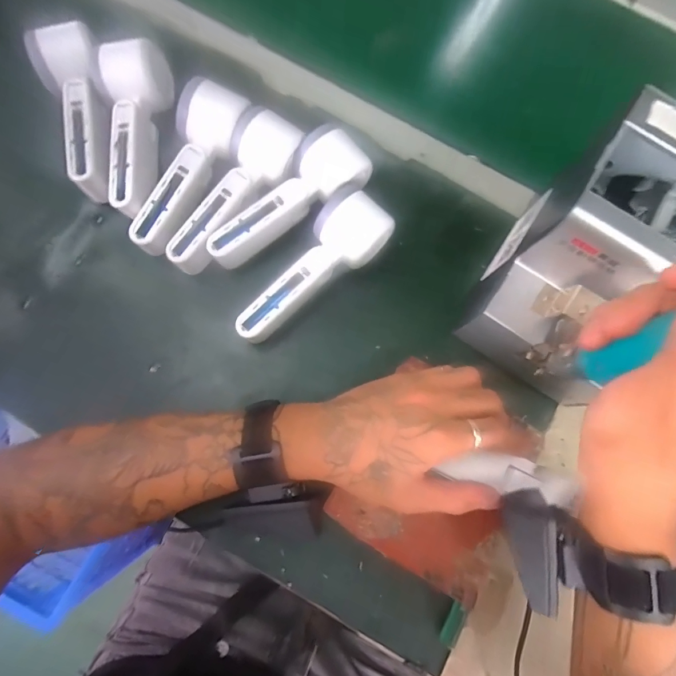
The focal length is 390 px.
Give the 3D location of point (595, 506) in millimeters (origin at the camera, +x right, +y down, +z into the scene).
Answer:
(142, 93, 217)

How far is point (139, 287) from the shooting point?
40.0cm

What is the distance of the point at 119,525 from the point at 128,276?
0.23 metres

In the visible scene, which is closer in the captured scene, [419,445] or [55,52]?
[419,445]

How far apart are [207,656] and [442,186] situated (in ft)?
1.71

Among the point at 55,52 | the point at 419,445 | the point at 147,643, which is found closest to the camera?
the point at 419,445

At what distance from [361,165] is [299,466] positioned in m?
0.26

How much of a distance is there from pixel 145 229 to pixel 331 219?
16.0cm

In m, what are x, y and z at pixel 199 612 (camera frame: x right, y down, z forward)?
(-0.148, 0.295, 0.424)

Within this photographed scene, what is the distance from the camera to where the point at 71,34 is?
345mm

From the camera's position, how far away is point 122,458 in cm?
27.4

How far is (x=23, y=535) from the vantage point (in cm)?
25.1

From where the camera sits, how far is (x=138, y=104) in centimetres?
35.3

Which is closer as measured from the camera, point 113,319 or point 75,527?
point 75,527

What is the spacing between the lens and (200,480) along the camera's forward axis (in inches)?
10.82

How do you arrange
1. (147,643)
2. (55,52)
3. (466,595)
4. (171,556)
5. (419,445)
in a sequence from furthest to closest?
(171,556)
(147,643)
(55,52)
(466,595)
(419,445)

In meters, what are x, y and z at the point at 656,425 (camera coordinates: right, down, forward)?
(0.143, 0.039, 0.178)

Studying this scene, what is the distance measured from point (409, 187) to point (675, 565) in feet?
1.12

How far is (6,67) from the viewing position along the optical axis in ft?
1.90

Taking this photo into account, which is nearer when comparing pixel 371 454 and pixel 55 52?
pixel 371 454

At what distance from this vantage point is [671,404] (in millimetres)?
171

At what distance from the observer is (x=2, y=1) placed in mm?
499

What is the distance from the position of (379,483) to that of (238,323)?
169 millimetres
